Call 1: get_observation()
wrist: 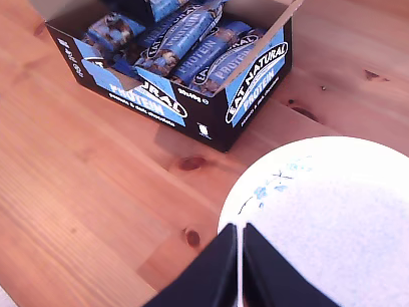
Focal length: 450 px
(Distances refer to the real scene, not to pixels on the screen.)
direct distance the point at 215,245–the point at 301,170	32.1 centimeters
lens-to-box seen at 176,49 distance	45.7 centimeters
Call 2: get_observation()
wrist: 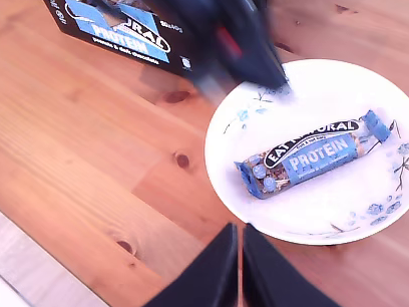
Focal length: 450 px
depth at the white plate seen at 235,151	43.2 centimeters
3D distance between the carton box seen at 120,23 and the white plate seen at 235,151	18.7 centimeters
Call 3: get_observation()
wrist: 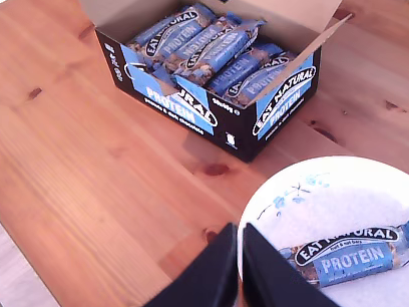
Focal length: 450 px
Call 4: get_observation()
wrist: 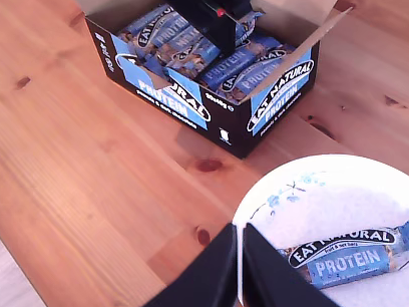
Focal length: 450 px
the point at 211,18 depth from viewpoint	42.3 centimeters
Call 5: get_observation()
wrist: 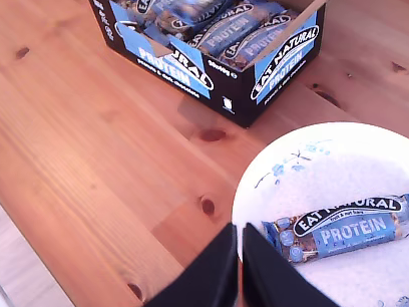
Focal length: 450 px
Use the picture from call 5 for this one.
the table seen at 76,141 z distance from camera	50.1 centimeters
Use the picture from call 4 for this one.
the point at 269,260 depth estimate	10.5 centimeters
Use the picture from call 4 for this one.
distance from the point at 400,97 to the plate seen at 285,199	20.2 centimeters
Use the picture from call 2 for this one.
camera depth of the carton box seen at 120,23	48.3 centimeters
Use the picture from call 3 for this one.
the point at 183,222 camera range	46.7 centimeters
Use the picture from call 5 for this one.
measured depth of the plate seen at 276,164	42.2 centimeters
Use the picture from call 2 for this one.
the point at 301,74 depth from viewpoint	44.9 centimeters
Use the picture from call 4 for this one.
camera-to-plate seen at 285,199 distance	43.4 centimeters
